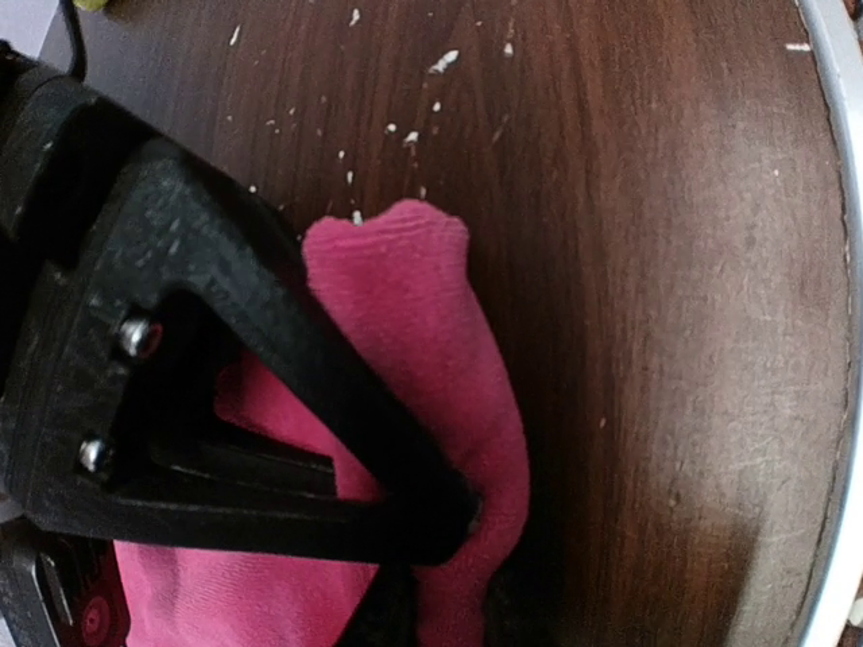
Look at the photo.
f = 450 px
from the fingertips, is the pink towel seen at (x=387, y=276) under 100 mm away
yes
